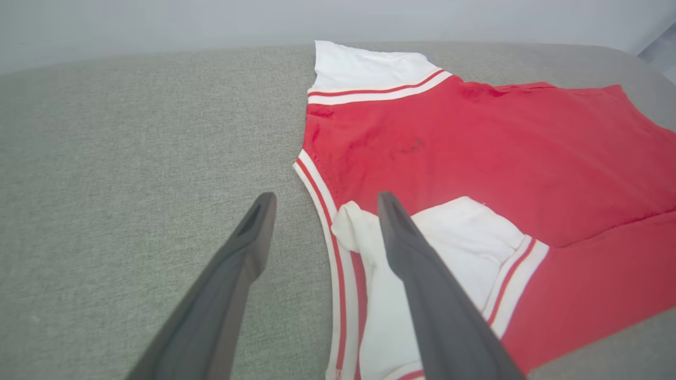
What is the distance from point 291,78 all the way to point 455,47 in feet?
0.826

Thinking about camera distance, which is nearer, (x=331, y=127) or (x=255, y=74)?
(x=331, y=127)

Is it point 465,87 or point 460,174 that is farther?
point 465,87

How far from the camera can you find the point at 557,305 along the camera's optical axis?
0.610 feet

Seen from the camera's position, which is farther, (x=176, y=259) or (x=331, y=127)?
(x=331, y=127)

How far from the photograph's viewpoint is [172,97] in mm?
246

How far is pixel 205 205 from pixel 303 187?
7.4 cm

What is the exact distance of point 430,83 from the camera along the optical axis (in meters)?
0.286

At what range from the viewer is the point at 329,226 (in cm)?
18.8

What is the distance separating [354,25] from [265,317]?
1.665 feet

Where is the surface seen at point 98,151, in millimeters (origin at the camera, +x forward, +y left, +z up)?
(203, 199, 25)

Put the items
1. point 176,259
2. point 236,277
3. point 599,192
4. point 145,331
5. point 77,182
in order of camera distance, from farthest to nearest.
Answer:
point 599,192
point 77,182
point 176,259
point 145,331
point 236,277

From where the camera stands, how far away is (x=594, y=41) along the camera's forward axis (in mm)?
665

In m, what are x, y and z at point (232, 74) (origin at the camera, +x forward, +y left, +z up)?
(0.275, 0.115, 0.117)

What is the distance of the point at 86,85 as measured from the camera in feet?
0.810

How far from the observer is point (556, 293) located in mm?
190

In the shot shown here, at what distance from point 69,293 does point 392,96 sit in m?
0.299

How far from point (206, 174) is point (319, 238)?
0.340ft

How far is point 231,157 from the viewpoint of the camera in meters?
0.212

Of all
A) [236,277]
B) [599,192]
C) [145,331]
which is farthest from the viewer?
[599,192]

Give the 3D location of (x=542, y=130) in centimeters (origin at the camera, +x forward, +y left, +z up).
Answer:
(27.8, -22.6, 5.8)

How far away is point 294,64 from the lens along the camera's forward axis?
29.5 centimetres

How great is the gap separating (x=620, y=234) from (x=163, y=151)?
412 mm
